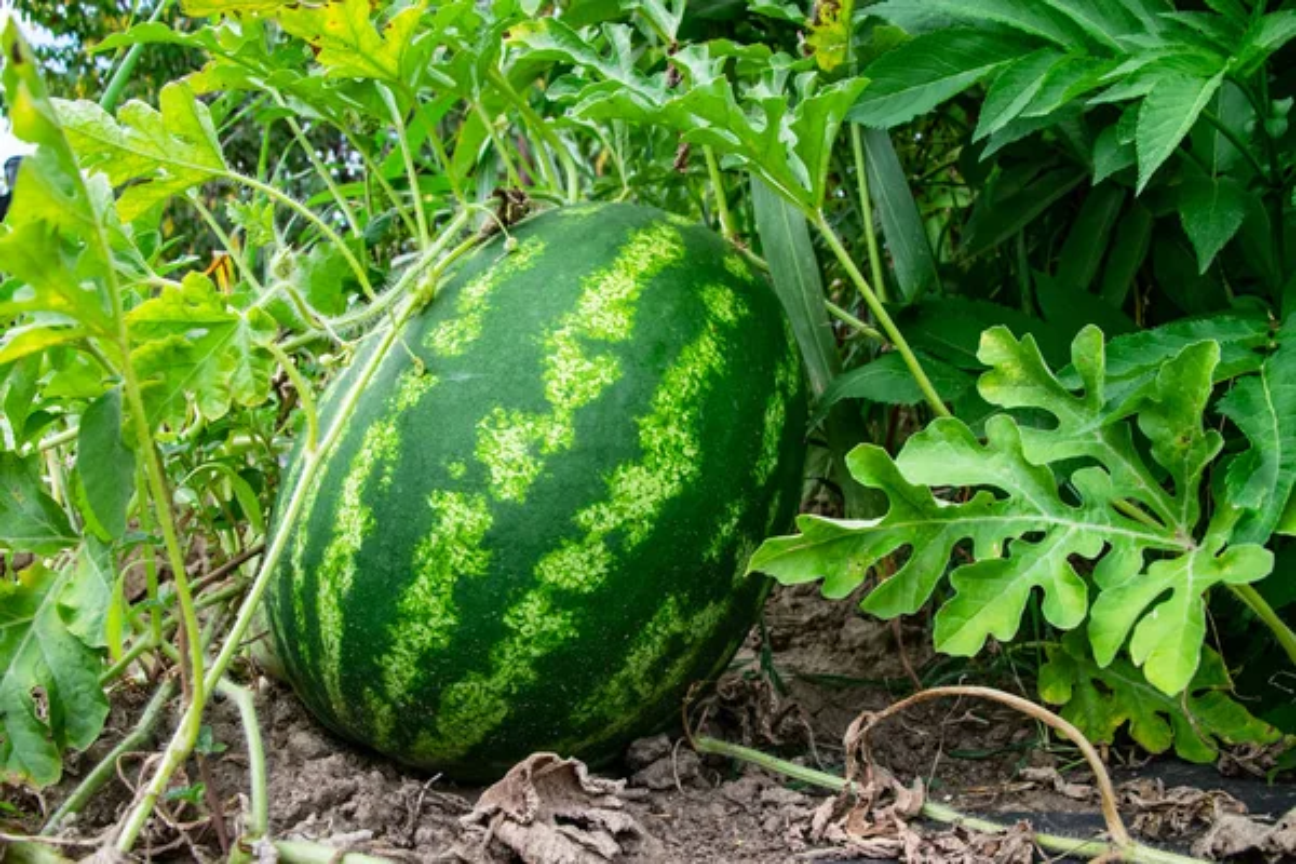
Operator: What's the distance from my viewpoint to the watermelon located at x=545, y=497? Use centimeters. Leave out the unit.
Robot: 99.0
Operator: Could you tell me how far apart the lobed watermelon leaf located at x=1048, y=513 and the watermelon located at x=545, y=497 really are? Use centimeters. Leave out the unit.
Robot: 24.6
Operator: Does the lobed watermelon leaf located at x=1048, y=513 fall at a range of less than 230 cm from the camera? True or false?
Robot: true
